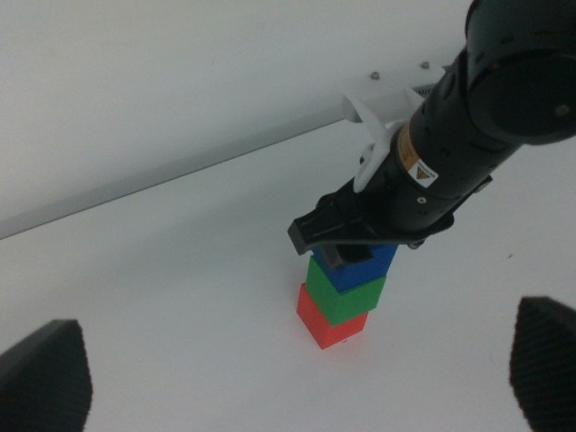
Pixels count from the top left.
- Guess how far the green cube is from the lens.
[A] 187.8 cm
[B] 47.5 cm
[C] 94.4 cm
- B
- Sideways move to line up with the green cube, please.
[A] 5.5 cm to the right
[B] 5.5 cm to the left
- A
